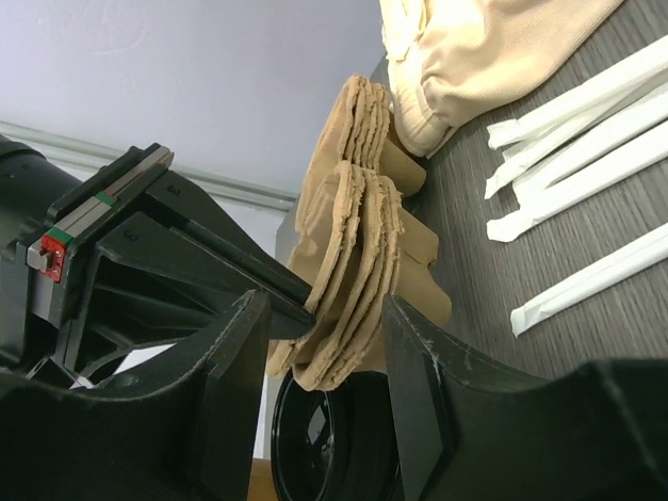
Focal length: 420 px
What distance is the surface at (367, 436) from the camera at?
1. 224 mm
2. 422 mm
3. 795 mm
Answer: 1
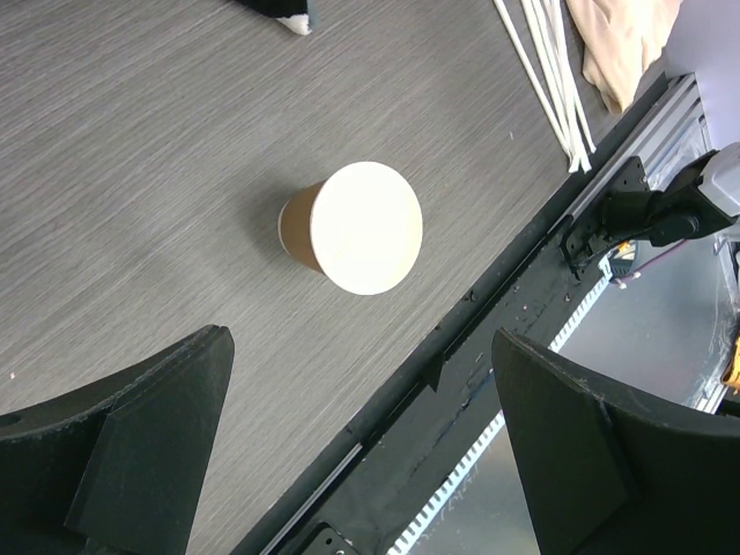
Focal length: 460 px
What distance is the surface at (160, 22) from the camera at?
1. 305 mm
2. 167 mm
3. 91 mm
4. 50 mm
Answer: 1
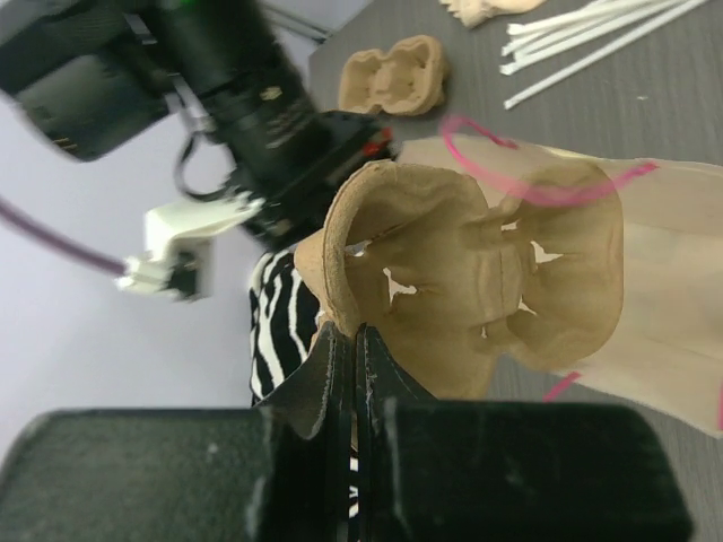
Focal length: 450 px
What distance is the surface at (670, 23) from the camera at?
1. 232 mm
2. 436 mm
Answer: 2
